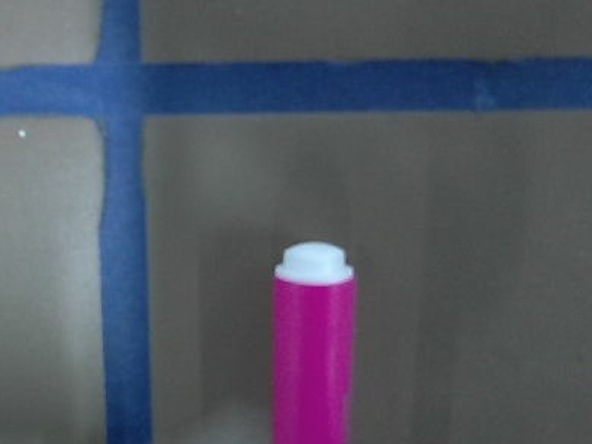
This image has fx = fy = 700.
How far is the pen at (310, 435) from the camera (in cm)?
14.2
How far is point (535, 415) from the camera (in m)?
0.15
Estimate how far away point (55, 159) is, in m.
0.14
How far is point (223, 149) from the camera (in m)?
0.14
